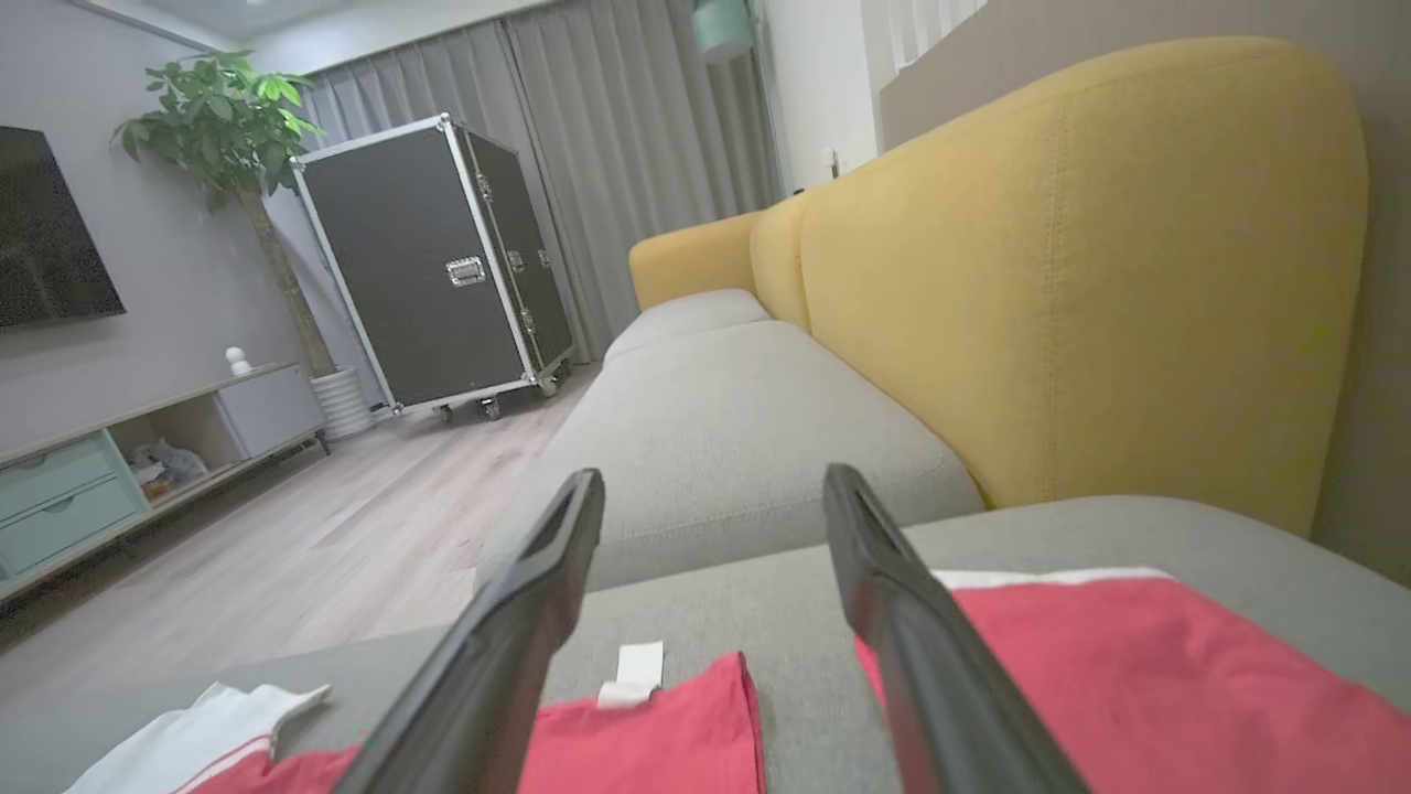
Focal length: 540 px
> Work out how far the black flight case at (x=431, y=266) is from the camera's viewpoint. (in meters) Reply in plain English.
The black flight case at (x=431, y=266) appears at a camera distance of 2.39 metres.
> What does the black flight case at (x=431, y=266) measure across, in meters? Reply in plain English.
In reality, the black flight case at (x=431, y=266) is 1.05 metres wide.
